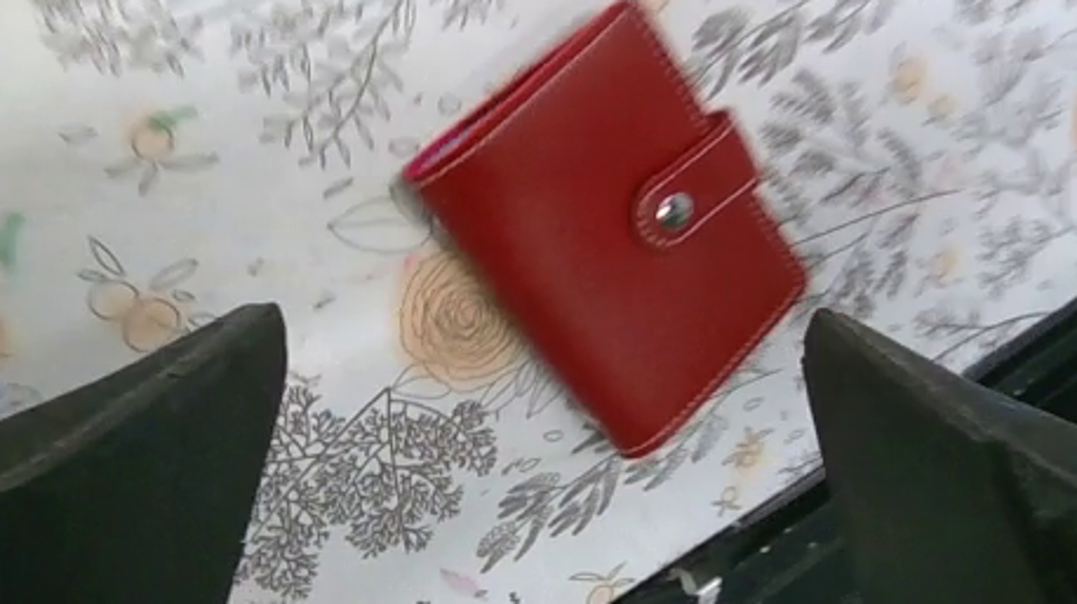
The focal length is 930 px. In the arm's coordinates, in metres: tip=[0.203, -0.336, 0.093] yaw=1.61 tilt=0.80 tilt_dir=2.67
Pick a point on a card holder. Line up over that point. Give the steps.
Card holder: pixel (596, 196)
Going straight down, the gripper lands at: (379, 230)
Error right in the image ~ 0.050 m
Error up in the image ~ 0.007 m
Image right, in the arm's axes = (cos(yaw), sin(yaw)) = (cos(1.61), sin(1.61)) = (-0.039, 0.999)
Image up, in the arm's axes = (-sin(yaw), cos(yaw)) = (-0.999, -0.039)
Move = error right * image right + error up * image up = 0.050 * (-0.039, 0.999) + 0.007 * (-0.999, -0.039) = (-0.009, 0.050) m
Target = tip + move = (0.203, -0.336) + (-0.009, 0.050) = (0.194, -0.286) m
Distance to move = sqrt((-0.009)**2 + 0.050**2) = 0.051 m
Lined up before moving (within 0.02 m)? 0.051 >= 0.02, so no
